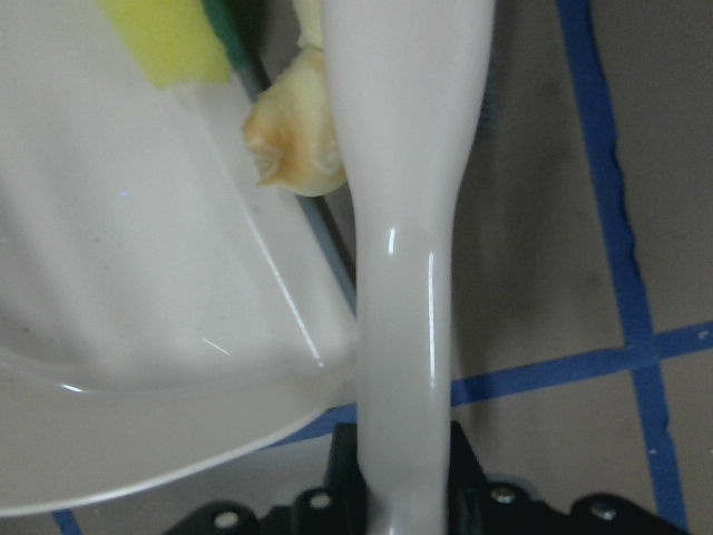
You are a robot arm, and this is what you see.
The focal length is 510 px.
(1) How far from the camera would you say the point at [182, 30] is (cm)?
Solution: 15.6cm.
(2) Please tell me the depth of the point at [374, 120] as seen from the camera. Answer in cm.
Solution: 11.5cm.
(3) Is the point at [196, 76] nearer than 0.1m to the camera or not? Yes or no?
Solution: No.
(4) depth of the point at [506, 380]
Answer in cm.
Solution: 18.3cm.
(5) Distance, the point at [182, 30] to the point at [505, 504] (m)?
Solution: 0.156m.
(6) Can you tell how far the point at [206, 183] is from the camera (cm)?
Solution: 17.2cm.
